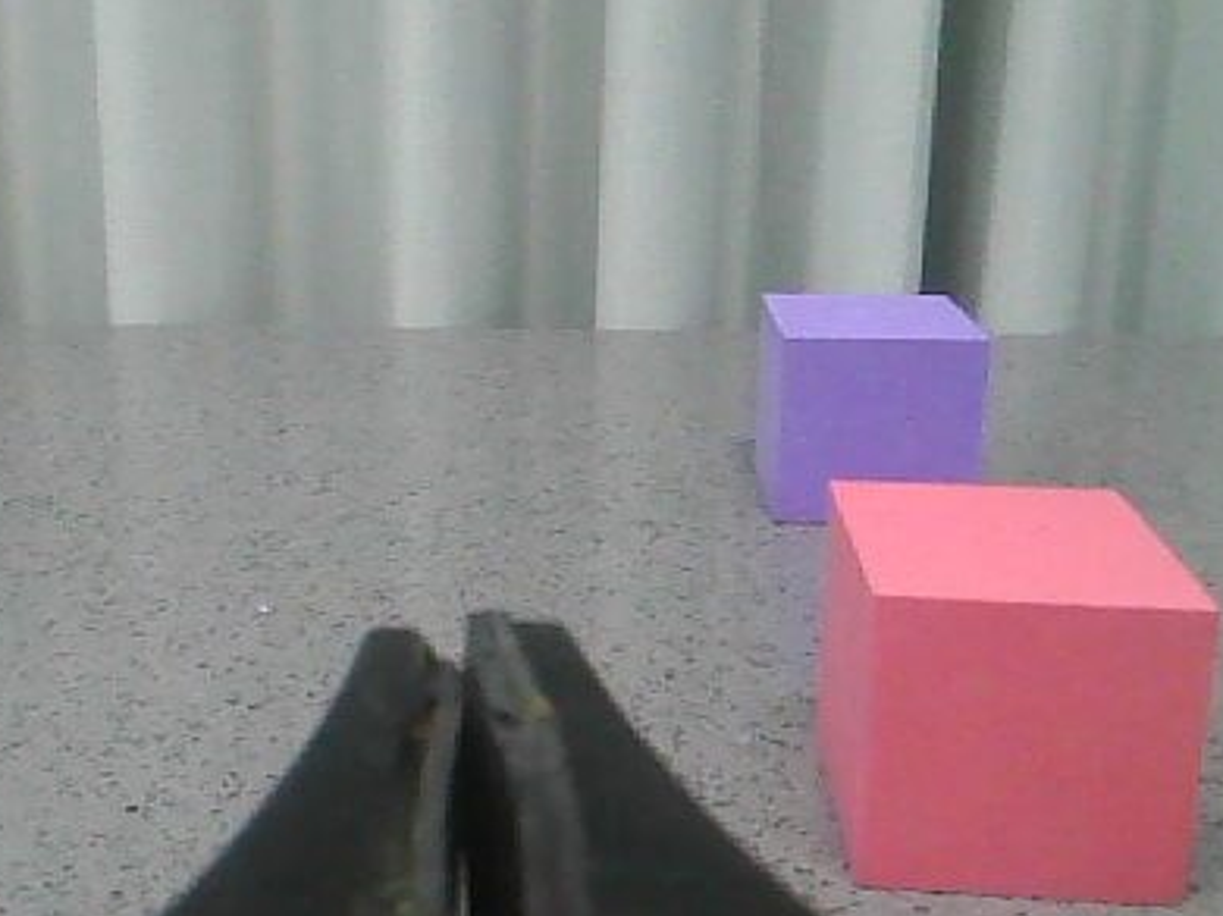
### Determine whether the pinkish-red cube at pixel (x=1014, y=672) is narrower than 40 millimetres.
No

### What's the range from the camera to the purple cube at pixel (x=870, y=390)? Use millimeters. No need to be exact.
Approx. 468 millimetres

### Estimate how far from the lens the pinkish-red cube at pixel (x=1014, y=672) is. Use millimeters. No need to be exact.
Approx. 281 millimetres

